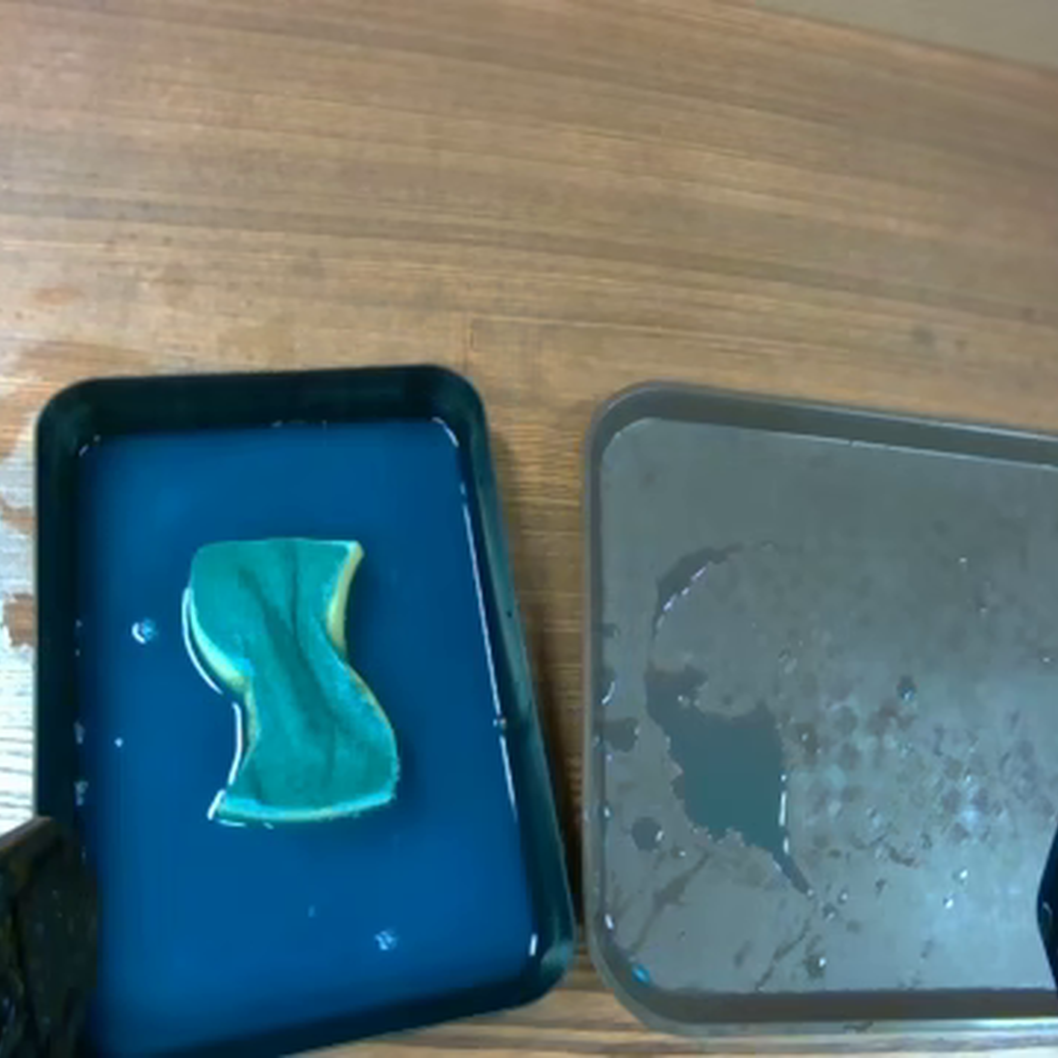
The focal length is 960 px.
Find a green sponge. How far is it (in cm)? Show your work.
Pixel: (268, 586)
Edges: (271, 541), (308, 818)
Span in the image = sqrt((308 - 271)^2 + (818 - 541)^2) = 279 px
True span ≈ 11.1 cm
Distance = focal length * true span / span in the image = 960 * 11.1 / 279 = 38.2 cm
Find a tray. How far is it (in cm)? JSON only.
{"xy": [941, 627], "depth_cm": 48.9}
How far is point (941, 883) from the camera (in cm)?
43.8
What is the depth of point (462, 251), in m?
0.513
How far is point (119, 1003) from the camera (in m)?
0.347
